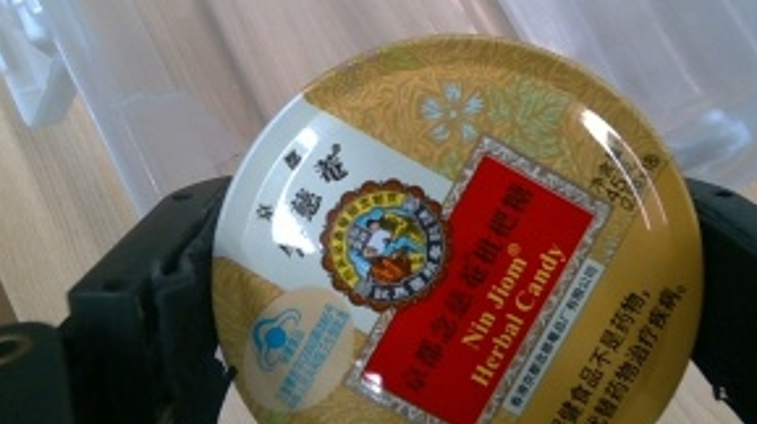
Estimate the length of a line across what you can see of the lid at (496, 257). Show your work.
Physical span ≈ 6.4 cm
Opposite edges: (216, 257), (700, 257)
Span in the image = 700 - 216 = 484 px
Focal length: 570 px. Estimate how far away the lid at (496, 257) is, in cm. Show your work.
Depth = focal length * physical span / span in the image = 570 * 6.4 / 484 = 7.5 cm
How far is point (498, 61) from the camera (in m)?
0.073
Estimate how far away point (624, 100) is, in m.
0.073
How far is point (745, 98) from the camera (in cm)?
27.2
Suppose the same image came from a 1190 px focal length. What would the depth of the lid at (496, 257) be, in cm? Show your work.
Depth = focal length * physical span / span in the image = 1190 * 6.4 / 484 = 15.7 cm
